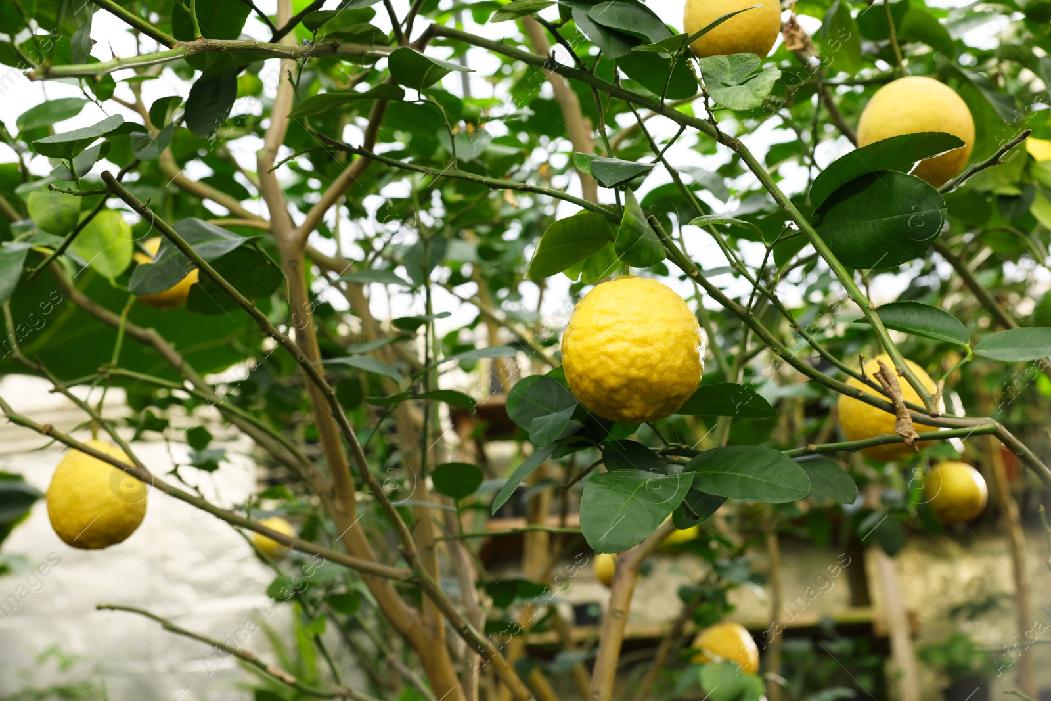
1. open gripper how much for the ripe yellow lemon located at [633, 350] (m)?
0.079
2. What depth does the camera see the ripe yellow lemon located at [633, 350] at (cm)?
56.9
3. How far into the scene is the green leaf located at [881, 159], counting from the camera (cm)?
55.6
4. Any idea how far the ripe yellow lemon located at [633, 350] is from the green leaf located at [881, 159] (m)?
0.168
